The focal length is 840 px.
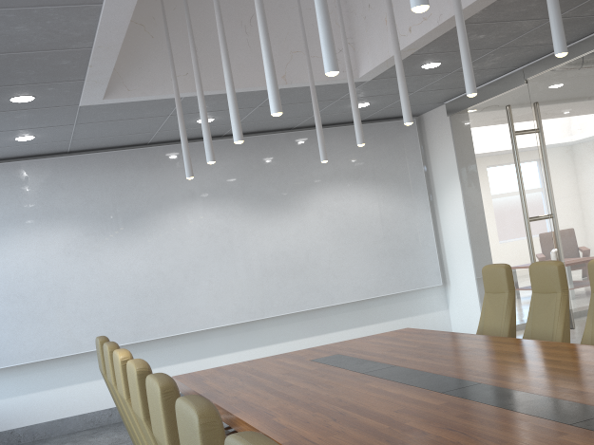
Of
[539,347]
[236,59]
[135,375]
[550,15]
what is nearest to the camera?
[135,375]

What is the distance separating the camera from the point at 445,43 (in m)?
7.80

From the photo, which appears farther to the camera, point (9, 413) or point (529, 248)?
point (9, 413)

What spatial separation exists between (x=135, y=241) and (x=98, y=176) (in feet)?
3.08

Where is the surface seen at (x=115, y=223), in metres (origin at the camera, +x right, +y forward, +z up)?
(-2.30, 10.92, -0.01)

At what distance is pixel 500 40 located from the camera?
8025 millimetres

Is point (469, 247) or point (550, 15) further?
point (469, 247)

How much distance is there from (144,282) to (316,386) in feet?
18.9

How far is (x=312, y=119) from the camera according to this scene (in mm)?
11219

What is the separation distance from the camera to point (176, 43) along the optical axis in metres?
8.27

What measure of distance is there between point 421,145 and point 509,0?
19.4 feet

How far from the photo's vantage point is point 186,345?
11266mm

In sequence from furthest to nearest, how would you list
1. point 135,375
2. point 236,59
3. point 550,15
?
point 236,59 > point 550,15 > point 135,375

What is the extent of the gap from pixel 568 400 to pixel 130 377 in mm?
2133

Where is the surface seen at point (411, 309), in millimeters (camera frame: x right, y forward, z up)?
(1684, 12241, -1280)

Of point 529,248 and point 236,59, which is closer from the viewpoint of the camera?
point 236,59

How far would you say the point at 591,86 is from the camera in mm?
8546

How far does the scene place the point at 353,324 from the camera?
12.0 metres

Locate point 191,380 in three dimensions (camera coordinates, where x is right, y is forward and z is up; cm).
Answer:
(-87, 701, -130)

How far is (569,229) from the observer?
364 inches

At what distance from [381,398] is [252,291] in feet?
21.8

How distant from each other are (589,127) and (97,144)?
588 cm

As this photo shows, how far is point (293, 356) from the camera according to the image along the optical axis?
7.44 m
